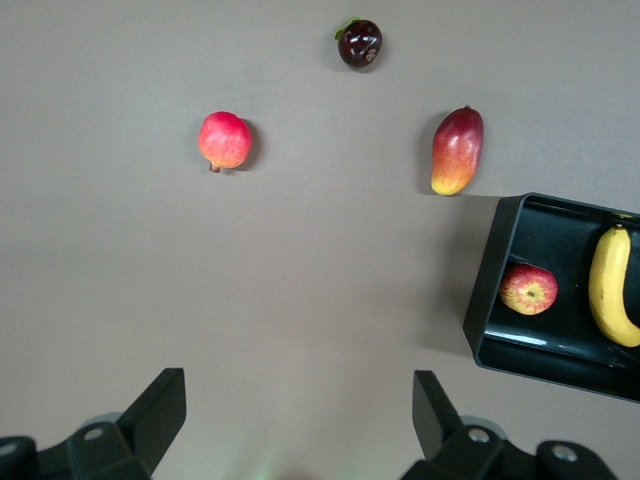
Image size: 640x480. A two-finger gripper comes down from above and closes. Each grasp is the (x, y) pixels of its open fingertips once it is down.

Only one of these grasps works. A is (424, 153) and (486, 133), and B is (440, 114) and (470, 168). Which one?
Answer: A

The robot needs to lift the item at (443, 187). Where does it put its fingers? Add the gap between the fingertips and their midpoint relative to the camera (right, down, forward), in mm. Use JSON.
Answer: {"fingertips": [[424, 149], [484, 153]], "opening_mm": 85, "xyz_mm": [188, -132, 552]}

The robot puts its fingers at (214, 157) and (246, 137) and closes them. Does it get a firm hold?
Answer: No

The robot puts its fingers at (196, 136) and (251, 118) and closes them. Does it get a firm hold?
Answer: Yes

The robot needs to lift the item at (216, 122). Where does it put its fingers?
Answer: [[220, 172], [233, 111]]

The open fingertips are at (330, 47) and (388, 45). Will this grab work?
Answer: Yes

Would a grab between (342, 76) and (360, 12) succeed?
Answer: Yes

